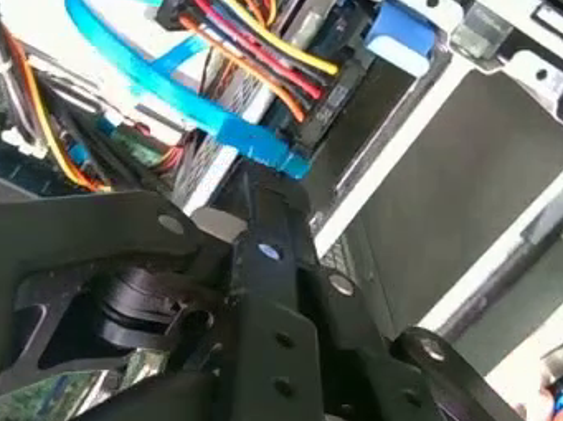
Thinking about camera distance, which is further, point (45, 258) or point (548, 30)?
point (548, 30)

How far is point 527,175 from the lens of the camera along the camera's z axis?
0.223 m

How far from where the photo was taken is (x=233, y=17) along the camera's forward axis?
0.568ft

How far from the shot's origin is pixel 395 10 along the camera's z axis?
174 millimetres

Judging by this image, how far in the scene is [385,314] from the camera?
277mm

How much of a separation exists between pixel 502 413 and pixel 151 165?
0.704ft

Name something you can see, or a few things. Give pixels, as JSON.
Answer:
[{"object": "flat blue disk wire", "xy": [126, 45]}]

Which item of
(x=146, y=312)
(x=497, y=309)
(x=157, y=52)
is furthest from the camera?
(x=157, y=52)

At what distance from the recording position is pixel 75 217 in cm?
9.7

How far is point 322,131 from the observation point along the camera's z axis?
0.180 meters

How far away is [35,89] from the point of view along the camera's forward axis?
0.872ft

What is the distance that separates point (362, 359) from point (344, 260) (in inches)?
8.52

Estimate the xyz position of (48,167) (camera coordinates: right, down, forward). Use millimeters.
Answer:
(-120, -22, 330)

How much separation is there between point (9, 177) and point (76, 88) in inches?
2.66

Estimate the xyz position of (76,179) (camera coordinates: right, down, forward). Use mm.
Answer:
(-96, -15, 302)

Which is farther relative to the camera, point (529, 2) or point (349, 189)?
point (349, 189)

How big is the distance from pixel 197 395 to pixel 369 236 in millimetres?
253

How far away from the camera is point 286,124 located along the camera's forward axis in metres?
0.191
